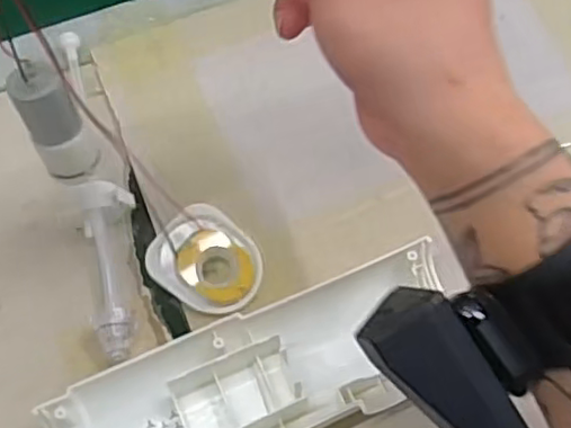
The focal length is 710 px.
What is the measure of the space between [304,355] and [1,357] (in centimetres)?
15.6

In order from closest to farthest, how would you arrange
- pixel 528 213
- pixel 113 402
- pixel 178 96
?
1. pixel 528 213
2. pixel 113 402
3. pixel 178 96

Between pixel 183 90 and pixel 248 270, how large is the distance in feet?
0.44

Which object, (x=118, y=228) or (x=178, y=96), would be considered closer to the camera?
(x=118, y=228)

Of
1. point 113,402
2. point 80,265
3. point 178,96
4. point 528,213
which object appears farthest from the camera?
point 178,96

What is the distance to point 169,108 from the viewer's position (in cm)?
43.1

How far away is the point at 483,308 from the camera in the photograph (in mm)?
244

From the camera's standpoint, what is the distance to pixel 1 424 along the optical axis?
349mm

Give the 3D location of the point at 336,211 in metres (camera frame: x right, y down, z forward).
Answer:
(0.029, -0.002, 0.400)

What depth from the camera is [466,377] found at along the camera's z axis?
0.24 meters

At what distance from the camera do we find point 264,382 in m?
0.35

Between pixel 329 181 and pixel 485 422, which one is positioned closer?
pixel 485 422

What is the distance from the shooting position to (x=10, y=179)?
1.385 ft

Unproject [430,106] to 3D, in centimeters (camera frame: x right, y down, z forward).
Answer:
(4.7, -3.5, 22.6)

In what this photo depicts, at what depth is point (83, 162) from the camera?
0.34 meters

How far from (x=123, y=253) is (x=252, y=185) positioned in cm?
8.3

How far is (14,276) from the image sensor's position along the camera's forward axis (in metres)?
0.39

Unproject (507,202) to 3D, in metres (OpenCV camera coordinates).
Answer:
(0.073, -0.004, 0.230)

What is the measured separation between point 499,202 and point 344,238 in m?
0.16

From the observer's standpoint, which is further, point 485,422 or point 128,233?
point 128,233

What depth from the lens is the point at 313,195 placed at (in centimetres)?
40.9

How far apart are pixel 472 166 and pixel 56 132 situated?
0.19 meters

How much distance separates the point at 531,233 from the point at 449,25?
0.07 meters
